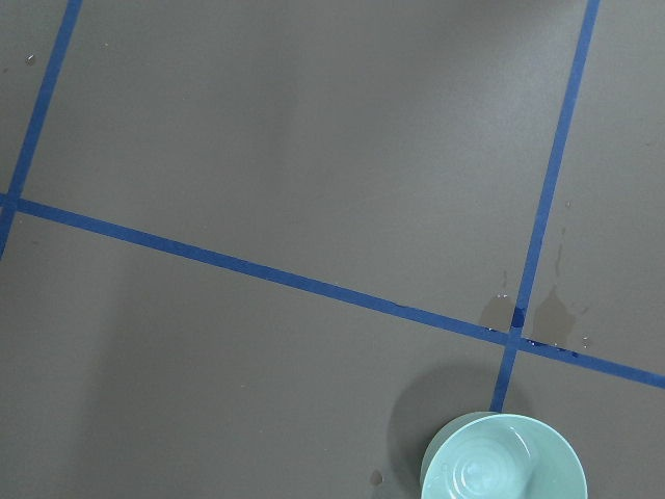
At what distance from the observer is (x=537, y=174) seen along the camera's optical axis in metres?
0.388

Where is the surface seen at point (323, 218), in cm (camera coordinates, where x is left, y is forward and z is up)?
(0.7, 37.7, 2.6)

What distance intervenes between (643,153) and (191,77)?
1.211ft

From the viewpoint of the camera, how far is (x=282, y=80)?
0.378 meters

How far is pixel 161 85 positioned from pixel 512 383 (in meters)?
0.360

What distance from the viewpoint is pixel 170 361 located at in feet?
1.205

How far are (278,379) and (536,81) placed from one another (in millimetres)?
315

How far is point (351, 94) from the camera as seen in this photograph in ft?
1.251

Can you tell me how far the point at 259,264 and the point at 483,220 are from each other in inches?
7.12

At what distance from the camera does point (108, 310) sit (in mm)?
365

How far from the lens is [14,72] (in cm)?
36.5

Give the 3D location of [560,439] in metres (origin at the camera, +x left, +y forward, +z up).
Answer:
(-0.160, 0.337, -0.131)

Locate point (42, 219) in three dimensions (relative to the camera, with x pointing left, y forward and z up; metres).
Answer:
(0.220, 0.364, 0.024)

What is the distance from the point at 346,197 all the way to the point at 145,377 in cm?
20.7

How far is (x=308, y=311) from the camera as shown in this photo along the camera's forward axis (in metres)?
0.375

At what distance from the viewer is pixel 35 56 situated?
366 mm

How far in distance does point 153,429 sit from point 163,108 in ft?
0.805

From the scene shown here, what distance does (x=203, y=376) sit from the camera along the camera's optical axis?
368 millimetres
